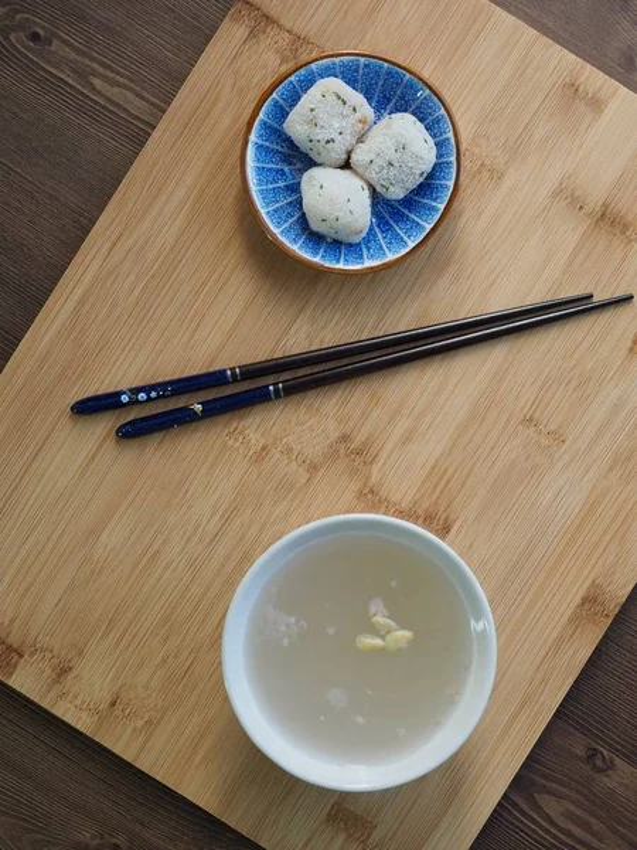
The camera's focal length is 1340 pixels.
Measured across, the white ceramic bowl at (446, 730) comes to 0.116 metres.
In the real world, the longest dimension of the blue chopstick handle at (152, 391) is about 0.073 metres.
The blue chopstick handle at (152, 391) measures 0.007 metres across.
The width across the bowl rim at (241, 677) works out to 0.117 metres.
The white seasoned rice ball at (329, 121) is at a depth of 0.574 metres.
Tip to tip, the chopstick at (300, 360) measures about 0.236 metres.
